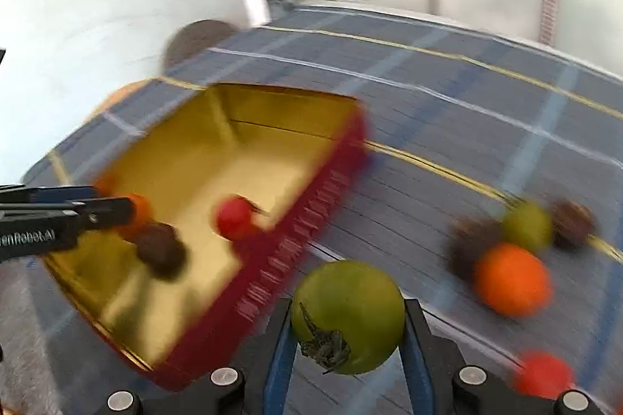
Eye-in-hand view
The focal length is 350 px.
If this photo were flipped left to right, which half would the dark brown fruit seen at column 573, row 221 appear in, left or right?
A. left
B. right
Answer: A. left
If a gripper meant to grasp the rightmost of the green fruit seen at column 347, row 306 or the orange fruit seen at column 513, row 280 in the image slipped onto the other one, which did it end up grasping?
A. the orange fruit
B. the green fruit
Answer: B. the green fruit
Coming at the green fruit seen at column 347, row 306 from the same side as the red fruit seen at column 545, row 376: is that the right or left in the camera image?
A. right
B. left
Answer: A. right
Because of the dark brown fruit seen at column 573, row 221, which side of the frame is the safe lane, left or right?
A. left
B. right
Answer: A. left
Want the red fruit seen at column 545, row 376 farther from the image centre? Push it from which side, right or left?
A. left
B. right
Answer: A. left
